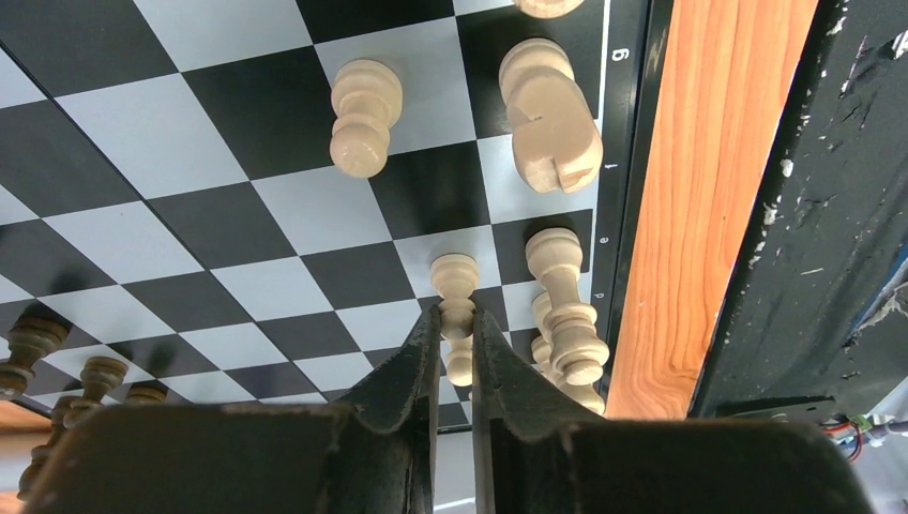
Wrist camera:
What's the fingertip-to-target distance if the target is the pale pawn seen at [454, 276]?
1.3 cm
